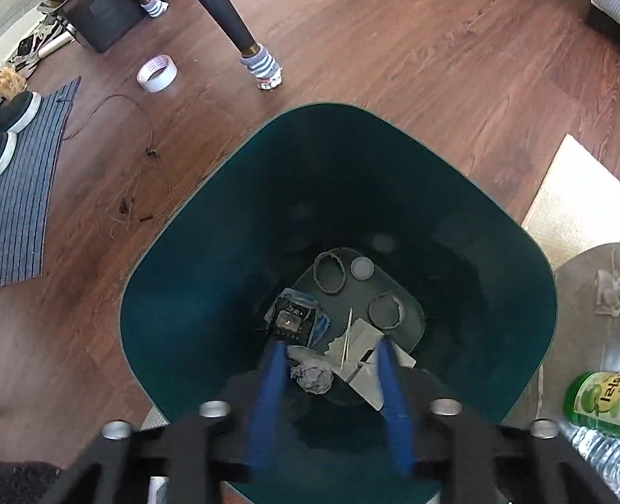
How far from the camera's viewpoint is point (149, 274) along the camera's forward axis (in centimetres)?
19.9

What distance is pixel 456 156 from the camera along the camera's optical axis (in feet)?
1.58

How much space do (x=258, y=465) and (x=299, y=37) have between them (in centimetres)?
71.5

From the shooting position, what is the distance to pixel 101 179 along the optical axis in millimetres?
574

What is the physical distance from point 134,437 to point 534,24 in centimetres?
96.5

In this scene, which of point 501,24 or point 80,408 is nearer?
point 80,408

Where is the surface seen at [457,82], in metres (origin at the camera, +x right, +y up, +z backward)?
(0.265, 0.313, -0.514)

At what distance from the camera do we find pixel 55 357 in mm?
510

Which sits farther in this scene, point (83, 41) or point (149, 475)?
point (83, 41)

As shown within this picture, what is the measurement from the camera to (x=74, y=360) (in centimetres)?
50.2

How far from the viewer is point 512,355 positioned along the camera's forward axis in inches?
6.90

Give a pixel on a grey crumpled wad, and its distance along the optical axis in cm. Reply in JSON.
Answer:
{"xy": [312, 376], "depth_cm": 39.1}

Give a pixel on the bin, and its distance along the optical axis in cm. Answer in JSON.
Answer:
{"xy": [337, 196], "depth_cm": 31.3}

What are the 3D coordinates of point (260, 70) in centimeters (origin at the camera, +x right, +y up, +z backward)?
(-8.8, 31.1, -51.3)

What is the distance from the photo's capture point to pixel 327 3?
0.61m

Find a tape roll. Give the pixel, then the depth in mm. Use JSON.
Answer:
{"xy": [157, 73], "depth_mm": 595}

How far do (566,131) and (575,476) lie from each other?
2.165 feet

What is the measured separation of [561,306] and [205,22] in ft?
2.93

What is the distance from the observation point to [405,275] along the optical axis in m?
0.41
